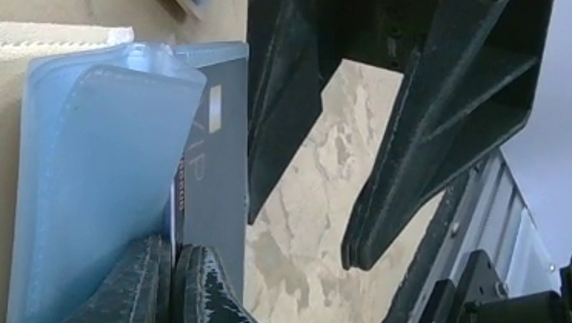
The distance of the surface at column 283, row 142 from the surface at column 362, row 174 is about twenty-five centimetres.
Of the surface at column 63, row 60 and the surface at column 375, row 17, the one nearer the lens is the surface at column 63, row 60.
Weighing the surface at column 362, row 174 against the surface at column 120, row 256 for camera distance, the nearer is the surface at column 120, row 256.
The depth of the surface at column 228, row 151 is seventeen centimetres.
